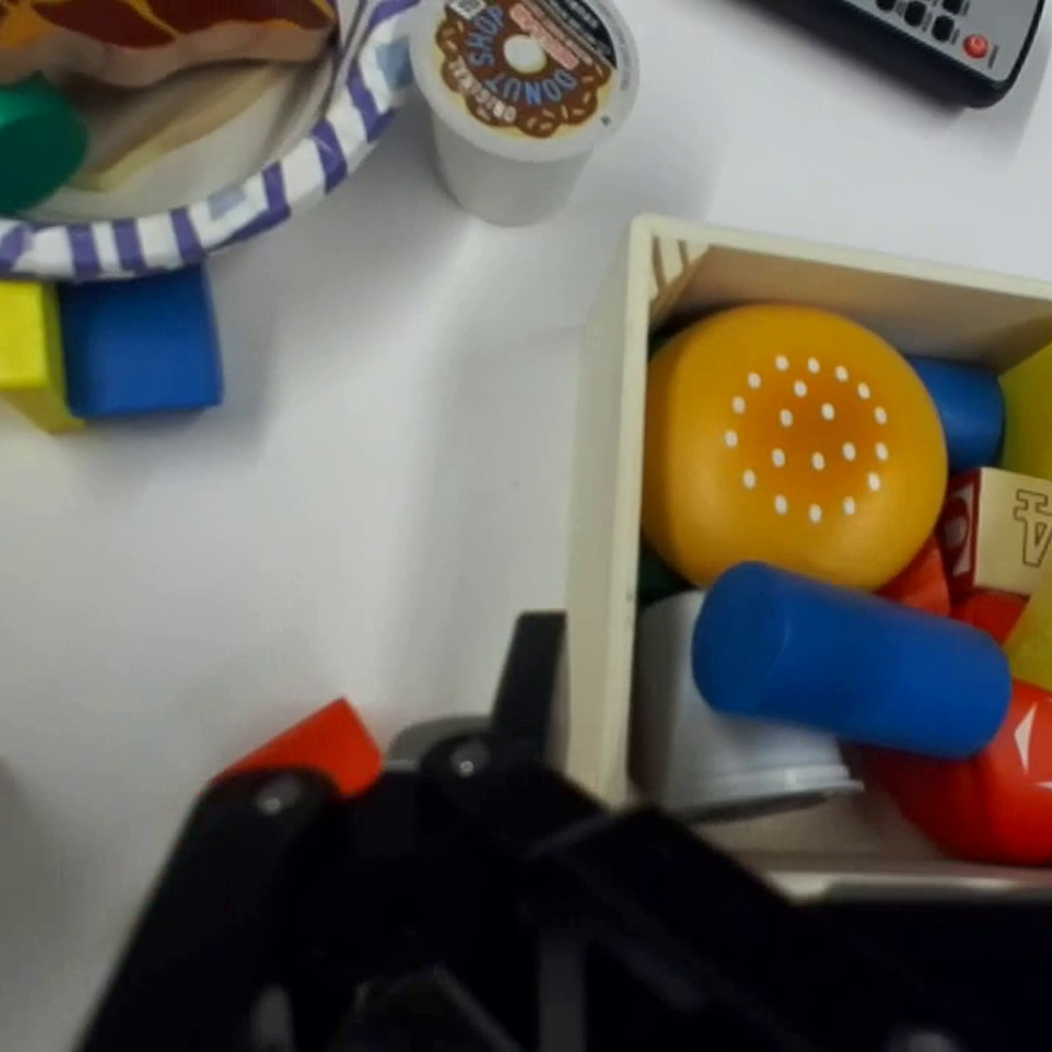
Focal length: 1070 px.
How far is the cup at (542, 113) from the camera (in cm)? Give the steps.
True span: about 4.3 cm
Edge pixels: (431, 113), (627, 113)
Span in the image = 627 - 431 = 196 px
Distance from the camera = focal length * true span / span in the image = 1070 * 4.3 / 196 = 23.5 cm
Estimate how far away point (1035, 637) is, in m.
0.23
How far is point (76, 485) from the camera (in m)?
0.24
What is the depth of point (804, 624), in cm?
19.4
